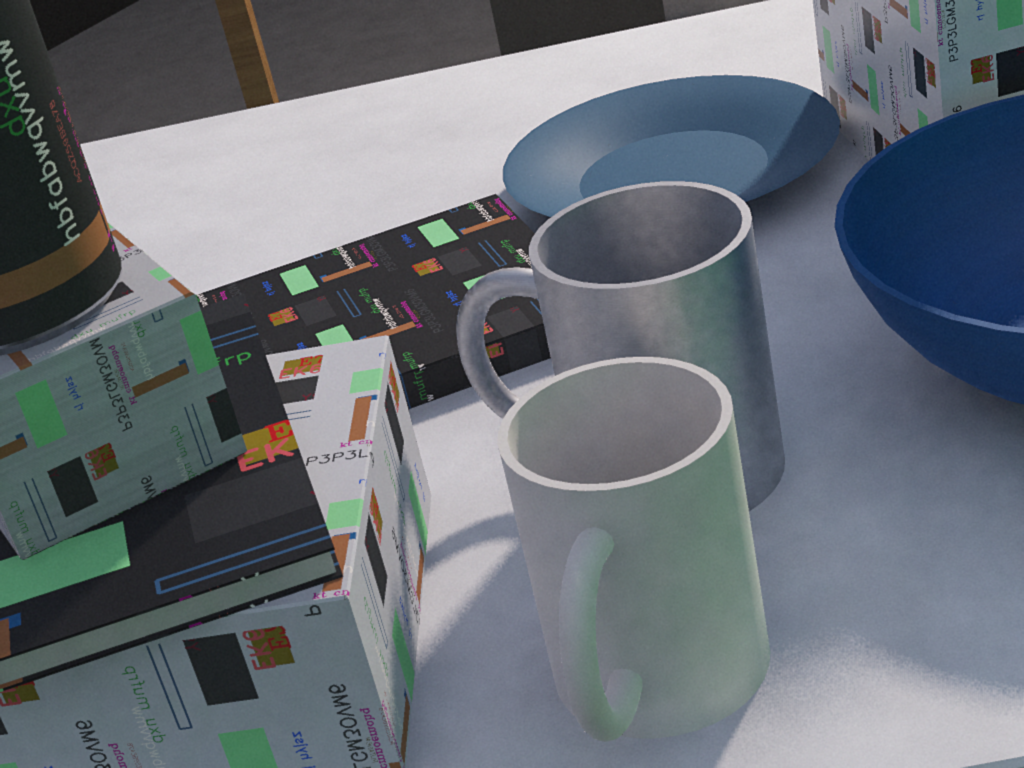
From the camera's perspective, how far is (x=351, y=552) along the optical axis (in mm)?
504

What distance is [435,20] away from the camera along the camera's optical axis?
3772mm

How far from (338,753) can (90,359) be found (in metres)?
0.138

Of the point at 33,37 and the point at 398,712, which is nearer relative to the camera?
the point at 33,37

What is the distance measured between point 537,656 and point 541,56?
53.9 cm

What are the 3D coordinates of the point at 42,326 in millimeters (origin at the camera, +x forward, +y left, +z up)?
(496, 135, 16)

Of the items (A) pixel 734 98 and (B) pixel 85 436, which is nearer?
(B) pixel 85 436

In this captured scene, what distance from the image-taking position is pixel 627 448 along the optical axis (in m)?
0.541

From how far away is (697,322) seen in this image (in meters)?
0.560

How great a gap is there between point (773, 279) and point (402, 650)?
27.2cm

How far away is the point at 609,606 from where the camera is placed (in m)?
0.493

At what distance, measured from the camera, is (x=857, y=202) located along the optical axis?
0.657 m

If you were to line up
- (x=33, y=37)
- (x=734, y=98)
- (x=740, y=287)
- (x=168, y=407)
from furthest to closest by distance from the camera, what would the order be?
(x=734, y=98) → (x=740, y=287) → (x=168, y=407) → (x=33, y=37)

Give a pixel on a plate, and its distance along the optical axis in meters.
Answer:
(674,140), 0.871 meters

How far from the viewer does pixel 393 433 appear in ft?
1.946

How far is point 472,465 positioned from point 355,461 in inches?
4.80

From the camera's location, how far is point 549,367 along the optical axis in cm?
71.3

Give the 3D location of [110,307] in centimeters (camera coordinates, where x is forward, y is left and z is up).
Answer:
(51.3, 11.9, 2.3)
